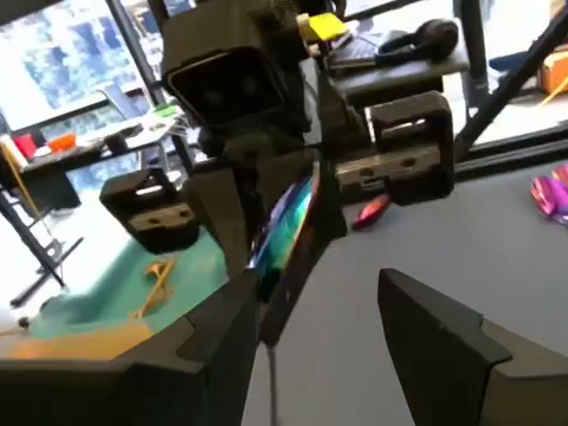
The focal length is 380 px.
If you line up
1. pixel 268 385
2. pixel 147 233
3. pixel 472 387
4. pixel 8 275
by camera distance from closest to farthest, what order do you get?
pixel 472 387, pixel 147 233, pixel 268 385, pixel 8 275

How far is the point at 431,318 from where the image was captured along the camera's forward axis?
7.5 centimetres

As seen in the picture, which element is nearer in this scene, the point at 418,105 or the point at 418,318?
the point at 418,318

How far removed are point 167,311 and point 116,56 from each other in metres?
3.229

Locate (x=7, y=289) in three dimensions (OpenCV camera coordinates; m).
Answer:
(-1.957, 0.541, 2.675)

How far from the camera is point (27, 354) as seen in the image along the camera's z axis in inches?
15.95

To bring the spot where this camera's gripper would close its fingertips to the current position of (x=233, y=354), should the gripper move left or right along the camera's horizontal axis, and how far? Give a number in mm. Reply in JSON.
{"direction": "left", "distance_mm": 19}

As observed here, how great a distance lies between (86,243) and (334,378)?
9.607ft

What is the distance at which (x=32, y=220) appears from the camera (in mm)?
2677

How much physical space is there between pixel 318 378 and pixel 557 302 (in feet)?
0.710

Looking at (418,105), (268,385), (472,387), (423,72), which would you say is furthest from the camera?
(423,72)

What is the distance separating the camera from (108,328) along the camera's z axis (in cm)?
37.3

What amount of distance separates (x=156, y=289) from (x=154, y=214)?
34.2 cm

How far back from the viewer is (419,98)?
16.5cm

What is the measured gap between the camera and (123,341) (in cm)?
36.5

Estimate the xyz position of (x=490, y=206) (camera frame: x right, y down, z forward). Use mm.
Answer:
(251, -8, 463)

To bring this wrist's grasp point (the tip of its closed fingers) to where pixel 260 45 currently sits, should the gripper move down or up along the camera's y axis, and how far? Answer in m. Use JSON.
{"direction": "up", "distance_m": 0.087}

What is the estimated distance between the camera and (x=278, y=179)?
175mm

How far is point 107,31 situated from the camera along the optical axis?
9.692 ft

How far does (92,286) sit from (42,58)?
3277mm

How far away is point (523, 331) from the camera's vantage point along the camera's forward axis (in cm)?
31.3

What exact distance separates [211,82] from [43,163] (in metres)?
2.189

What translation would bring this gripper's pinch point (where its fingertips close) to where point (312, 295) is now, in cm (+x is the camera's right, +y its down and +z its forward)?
(2.3, 7.1, 31.7)

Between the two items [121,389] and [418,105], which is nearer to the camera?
[121,389]

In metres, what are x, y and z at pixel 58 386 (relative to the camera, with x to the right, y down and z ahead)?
(-0.021, 0.016, 0.035)

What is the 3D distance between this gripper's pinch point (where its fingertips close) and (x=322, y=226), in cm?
7.4

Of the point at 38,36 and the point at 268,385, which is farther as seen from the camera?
the point at 38,36
